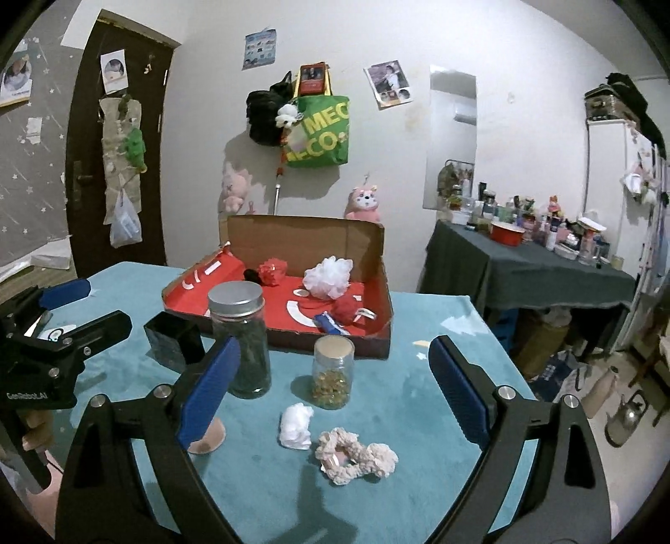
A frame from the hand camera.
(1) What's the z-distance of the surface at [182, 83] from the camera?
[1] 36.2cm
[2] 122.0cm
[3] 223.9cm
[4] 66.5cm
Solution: 2
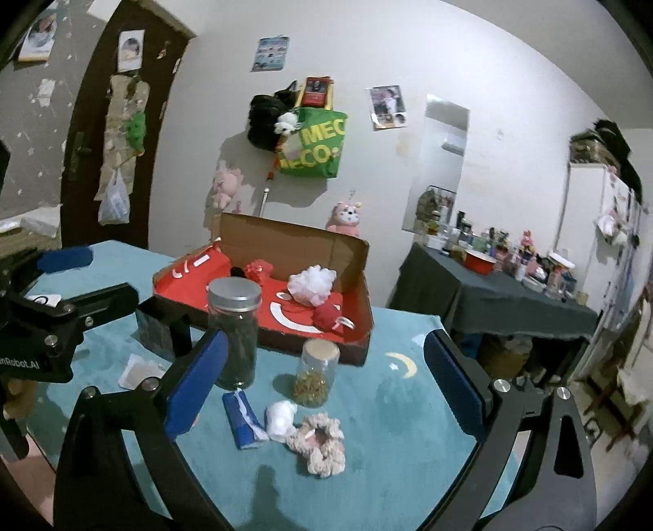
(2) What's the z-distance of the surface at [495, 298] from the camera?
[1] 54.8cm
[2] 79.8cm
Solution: 2
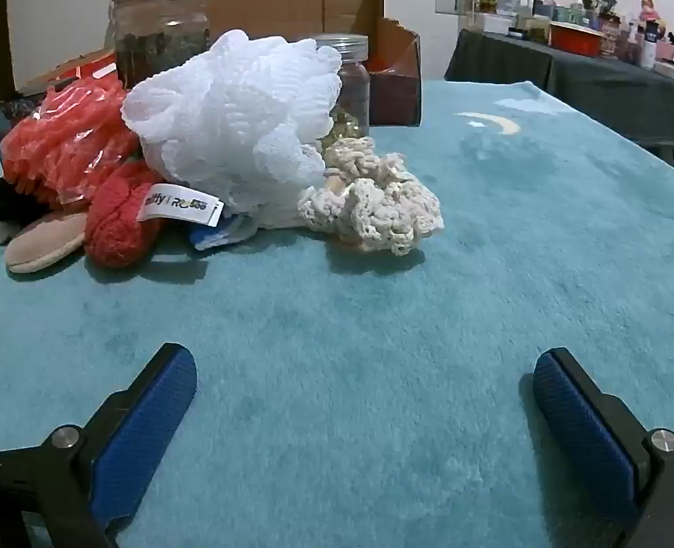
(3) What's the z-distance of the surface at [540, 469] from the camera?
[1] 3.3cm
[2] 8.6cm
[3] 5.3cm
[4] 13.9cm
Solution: 2
